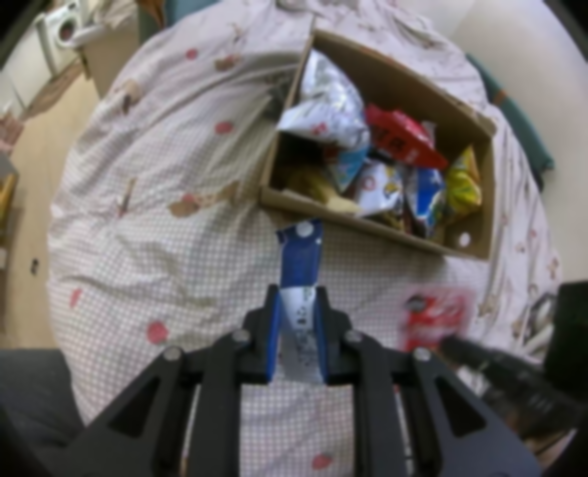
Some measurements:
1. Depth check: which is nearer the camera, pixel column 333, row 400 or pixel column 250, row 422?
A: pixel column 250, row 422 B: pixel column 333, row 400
A
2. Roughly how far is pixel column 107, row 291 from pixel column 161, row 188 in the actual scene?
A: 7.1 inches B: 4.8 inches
B
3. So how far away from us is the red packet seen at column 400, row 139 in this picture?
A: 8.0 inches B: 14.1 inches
A
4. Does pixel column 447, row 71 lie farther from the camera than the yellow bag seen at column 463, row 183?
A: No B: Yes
B
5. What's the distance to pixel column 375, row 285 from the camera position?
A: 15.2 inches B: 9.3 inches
B
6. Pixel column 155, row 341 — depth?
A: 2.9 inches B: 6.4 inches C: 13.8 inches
B
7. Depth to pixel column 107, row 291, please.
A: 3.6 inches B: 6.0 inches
B
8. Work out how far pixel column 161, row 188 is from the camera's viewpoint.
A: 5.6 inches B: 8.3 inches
B
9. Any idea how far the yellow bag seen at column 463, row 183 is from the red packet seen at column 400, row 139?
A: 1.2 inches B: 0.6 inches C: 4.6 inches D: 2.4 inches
C
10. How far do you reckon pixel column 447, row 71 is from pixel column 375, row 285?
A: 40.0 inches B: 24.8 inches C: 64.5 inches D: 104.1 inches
A
